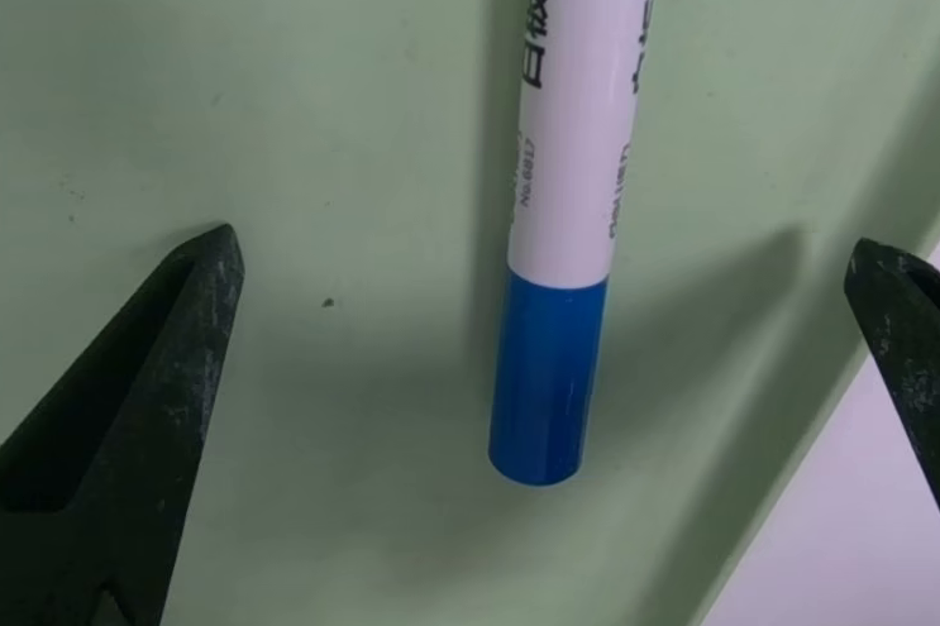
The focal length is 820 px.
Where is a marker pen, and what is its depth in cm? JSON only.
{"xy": [577, 80], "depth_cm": 10.4}
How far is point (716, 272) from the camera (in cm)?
13.7
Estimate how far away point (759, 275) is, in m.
0.14
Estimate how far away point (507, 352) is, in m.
0.13
